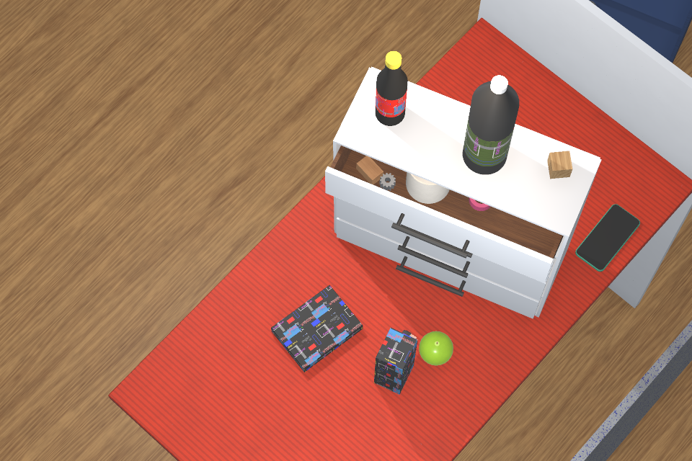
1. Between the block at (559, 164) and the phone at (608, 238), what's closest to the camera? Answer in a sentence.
In the comparison between the block at (559, 164) and the phone at (608, 238), the closer to the camera is the block.
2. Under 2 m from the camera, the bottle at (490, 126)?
No
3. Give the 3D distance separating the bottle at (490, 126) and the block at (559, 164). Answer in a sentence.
The estimated distance from the block at (559, 164) to the bottle at (490, 126) is 0.2 m.
